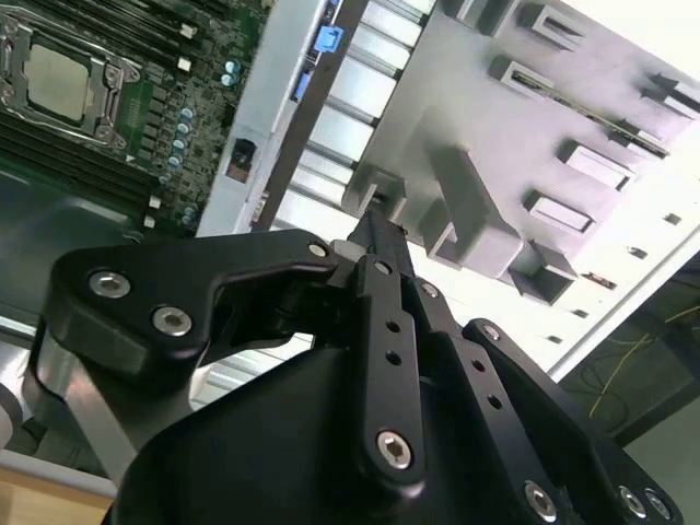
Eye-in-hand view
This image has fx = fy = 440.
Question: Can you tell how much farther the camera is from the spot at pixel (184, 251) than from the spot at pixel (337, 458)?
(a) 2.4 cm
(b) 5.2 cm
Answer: (a)

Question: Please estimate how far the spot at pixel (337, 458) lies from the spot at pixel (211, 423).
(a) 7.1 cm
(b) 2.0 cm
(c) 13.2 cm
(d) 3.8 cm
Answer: (b)

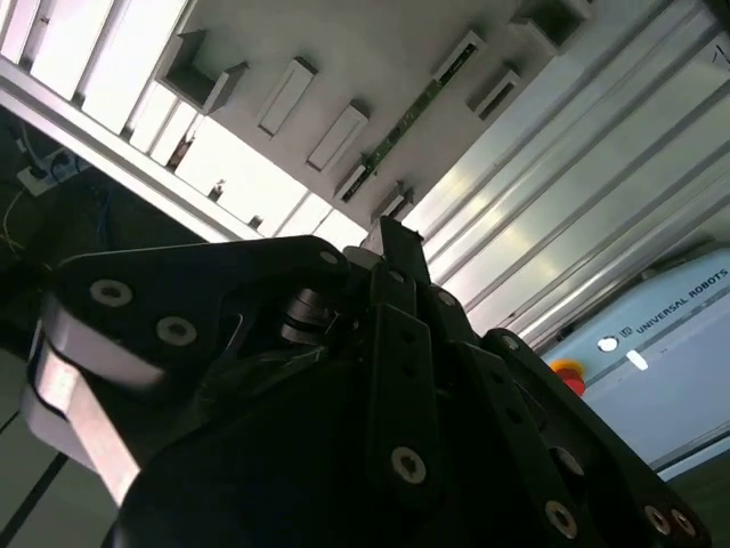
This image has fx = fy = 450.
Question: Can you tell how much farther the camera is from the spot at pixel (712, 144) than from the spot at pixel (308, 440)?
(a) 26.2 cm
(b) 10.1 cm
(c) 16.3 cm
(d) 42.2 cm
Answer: (a)

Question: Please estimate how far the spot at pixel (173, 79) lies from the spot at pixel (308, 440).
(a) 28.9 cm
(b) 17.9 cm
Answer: (a)

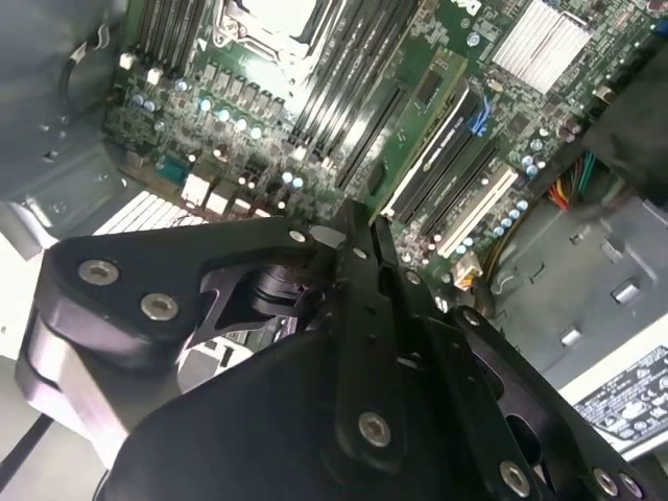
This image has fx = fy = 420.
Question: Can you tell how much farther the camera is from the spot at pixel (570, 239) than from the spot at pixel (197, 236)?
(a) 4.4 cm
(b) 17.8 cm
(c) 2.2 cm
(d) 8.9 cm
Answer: (b)

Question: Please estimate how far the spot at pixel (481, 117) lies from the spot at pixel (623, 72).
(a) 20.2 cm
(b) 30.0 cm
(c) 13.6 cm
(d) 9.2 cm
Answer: (d)

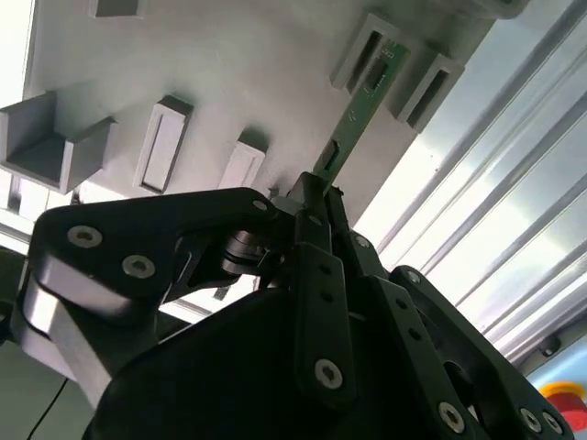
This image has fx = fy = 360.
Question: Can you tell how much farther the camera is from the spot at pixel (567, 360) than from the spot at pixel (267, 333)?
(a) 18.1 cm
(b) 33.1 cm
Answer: (a)

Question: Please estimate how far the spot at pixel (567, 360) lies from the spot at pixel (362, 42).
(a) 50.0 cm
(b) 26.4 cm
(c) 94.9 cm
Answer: (b)

